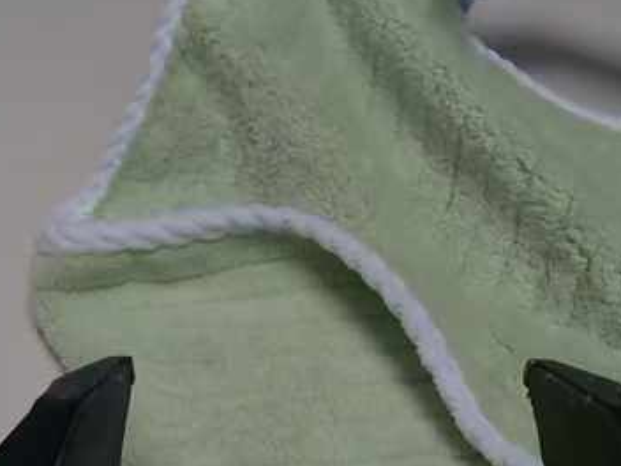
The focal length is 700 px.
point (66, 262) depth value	19 centimetres
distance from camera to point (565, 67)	33 centimetres
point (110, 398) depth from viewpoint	10 centimetres
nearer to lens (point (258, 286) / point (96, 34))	point (258, 286)
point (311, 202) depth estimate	22 centimetres
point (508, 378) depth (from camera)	18 centimetres
